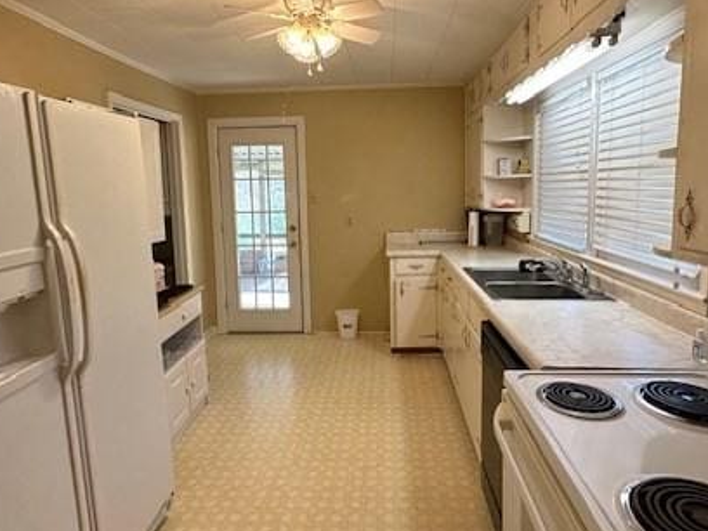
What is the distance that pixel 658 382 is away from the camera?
1257 millimetres

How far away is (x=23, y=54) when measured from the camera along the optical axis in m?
2.29

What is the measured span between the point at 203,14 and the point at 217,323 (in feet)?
10.2

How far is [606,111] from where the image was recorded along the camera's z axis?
2304 mm

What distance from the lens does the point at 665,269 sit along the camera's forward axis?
1.84m

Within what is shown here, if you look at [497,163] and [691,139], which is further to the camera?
[497,163]

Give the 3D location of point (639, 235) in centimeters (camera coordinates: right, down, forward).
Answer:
(130, -14, 205)

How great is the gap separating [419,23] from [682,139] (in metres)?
1.87

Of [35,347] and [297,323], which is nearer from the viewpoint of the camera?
[35,347]

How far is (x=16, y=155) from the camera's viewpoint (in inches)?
51.1

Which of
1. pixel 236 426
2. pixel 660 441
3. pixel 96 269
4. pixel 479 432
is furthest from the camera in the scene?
pixel 236 426

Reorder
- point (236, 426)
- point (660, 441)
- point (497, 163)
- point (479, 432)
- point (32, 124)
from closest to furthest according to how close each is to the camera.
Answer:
1. point (660, 441)
2. point (32, 124)
3. point (479, 432)
4. point (236, 426)
5. point (497, 163)

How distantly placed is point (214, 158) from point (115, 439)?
10.7 ft

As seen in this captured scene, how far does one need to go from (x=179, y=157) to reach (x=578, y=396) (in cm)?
383

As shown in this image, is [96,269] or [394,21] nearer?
[96,269]

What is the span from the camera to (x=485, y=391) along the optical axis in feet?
6.71

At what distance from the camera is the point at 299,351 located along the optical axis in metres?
4.24

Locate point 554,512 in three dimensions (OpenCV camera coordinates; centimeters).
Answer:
(40, 49, 94)

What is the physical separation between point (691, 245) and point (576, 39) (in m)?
0.97

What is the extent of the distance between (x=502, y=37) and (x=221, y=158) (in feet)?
9.28

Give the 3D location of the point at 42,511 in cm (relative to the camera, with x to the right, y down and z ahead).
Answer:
(-90, 70, 140)

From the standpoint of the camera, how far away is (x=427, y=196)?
4.41 metres

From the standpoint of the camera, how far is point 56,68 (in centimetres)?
253
